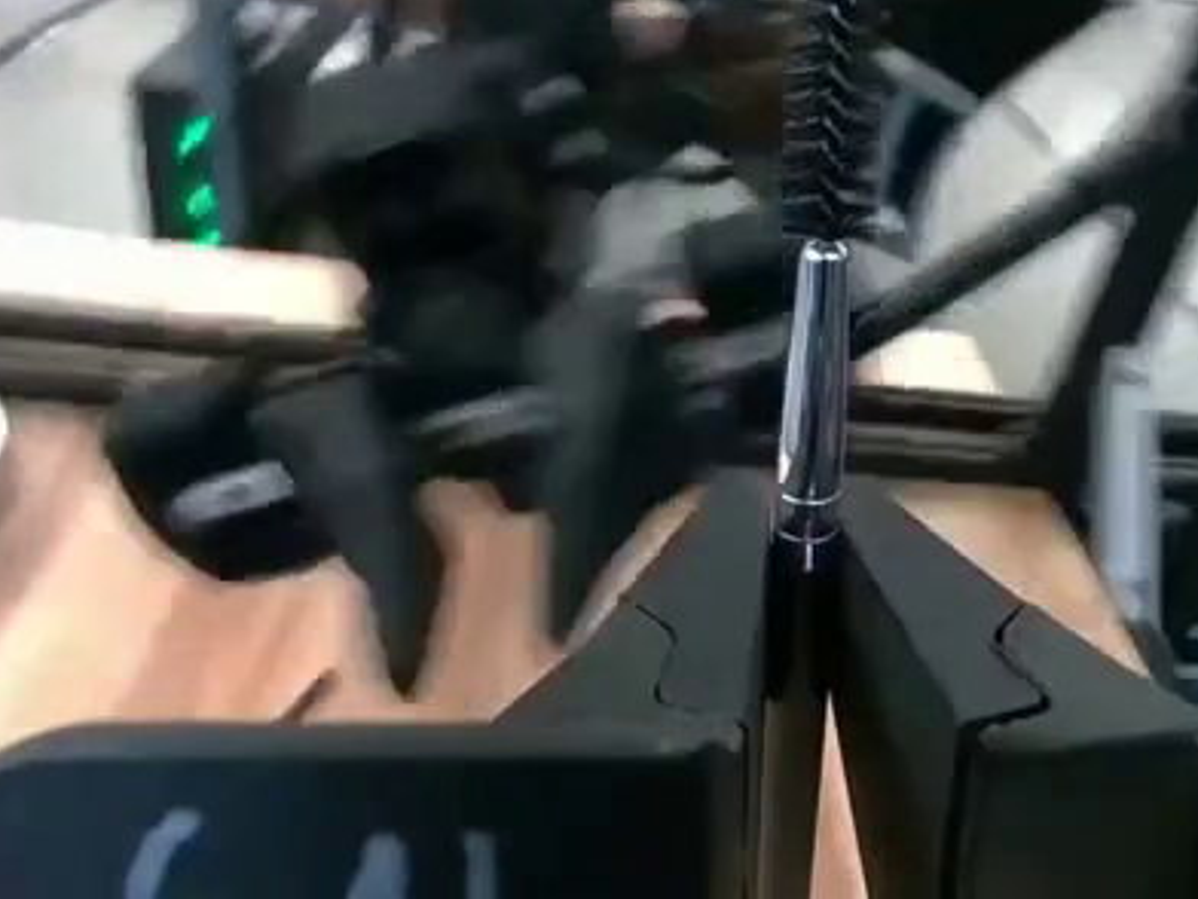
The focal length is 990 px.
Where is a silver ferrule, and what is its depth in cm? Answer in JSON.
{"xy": [820, 319], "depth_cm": 9.4}
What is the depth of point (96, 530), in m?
0.474
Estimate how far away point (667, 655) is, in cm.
6.5
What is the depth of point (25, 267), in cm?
62.6
